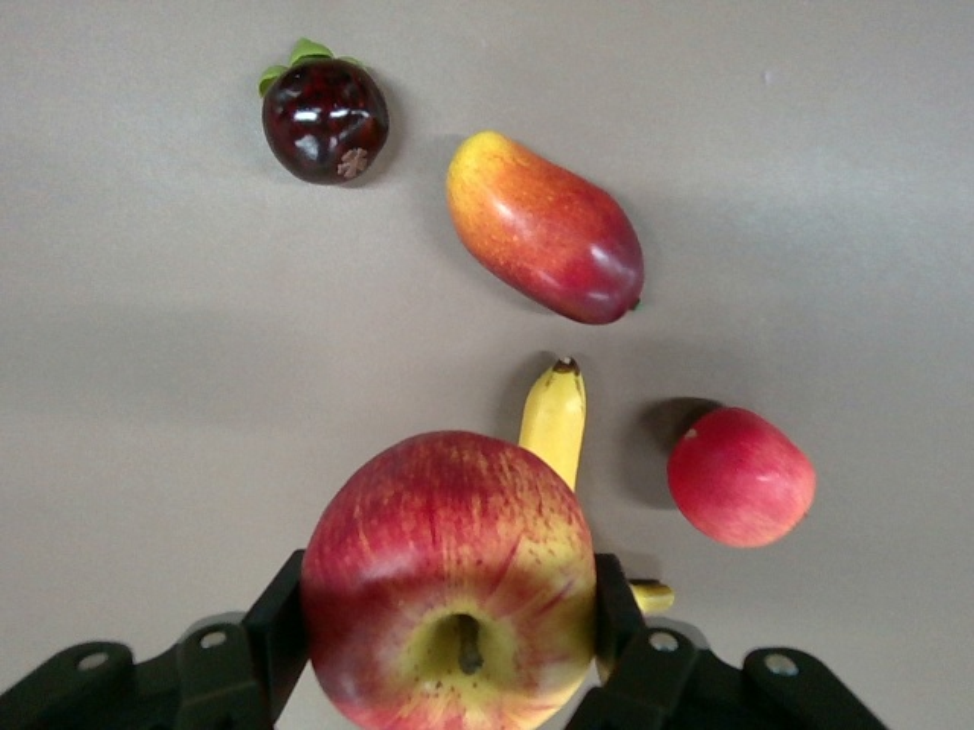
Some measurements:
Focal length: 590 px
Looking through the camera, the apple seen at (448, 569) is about 0.125 metres away.
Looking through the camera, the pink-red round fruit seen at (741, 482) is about 0.314 metres away.
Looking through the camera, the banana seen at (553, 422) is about 0.337 metres away.
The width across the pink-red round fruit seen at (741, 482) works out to 0.075 metres.
